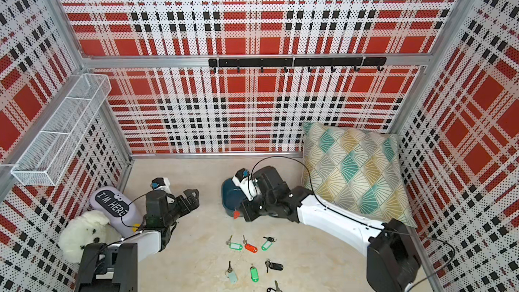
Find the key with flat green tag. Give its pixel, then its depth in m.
(237, 246), 0.948 m
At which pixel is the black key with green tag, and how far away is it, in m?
(267, 244), 0.954 m
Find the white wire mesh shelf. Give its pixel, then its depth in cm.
(46, 160), 70.1 cm
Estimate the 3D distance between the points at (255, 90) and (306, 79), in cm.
19.3
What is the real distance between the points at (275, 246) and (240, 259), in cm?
13.4
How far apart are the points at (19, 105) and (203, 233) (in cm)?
64.7
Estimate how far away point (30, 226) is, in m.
0.708
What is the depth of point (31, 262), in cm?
71.1
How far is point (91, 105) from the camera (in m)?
0.795
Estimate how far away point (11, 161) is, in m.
0.632
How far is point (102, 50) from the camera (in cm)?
90.1
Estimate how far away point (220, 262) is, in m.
0.914
